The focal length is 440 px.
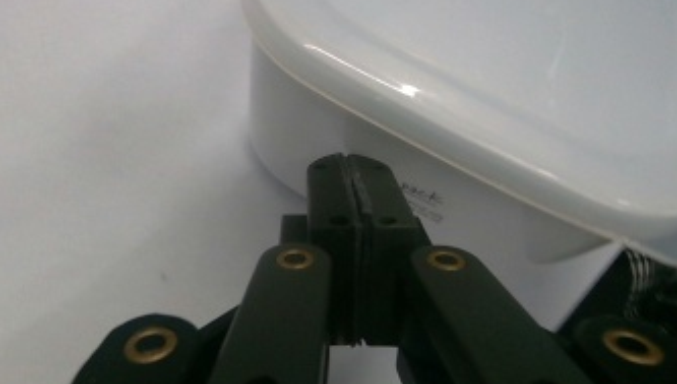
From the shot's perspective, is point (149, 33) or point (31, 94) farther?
point (149, 33)

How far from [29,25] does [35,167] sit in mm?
59

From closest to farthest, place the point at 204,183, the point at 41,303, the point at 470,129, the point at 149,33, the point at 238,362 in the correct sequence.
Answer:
the point at 238,362
the point at 470,129
the point at 41,303
the point at 204,183
the point at 149,33

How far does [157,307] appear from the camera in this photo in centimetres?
11.6

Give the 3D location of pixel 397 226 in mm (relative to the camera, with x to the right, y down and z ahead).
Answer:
(11, 6, 83)

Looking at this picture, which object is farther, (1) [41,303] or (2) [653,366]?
(1) [41,303]

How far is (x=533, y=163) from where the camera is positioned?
86mm

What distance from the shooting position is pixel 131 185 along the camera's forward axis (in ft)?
0.428

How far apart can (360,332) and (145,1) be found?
0.151m

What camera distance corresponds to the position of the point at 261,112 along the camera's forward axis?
0.121 m

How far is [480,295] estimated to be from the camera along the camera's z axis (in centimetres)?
6.8

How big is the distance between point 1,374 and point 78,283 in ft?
0.087

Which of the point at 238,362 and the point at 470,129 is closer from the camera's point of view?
the point at 238,362

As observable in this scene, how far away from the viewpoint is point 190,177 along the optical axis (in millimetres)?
136

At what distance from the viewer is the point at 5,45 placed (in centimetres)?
14.3

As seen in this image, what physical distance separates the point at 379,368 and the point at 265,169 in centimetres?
7.0

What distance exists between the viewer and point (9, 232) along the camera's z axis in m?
0.116

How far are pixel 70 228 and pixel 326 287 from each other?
0.090 m

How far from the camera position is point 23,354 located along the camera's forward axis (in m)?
0.103

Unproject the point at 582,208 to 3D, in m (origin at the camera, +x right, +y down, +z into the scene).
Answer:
(0.055, 0.004, 0.101)

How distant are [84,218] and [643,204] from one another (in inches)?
5.60

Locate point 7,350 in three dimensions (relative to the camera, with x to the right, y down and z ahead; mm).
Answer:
(-82, 39, 103)

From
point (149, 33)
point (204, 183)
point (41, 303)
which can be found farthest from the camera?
point (149, 33)
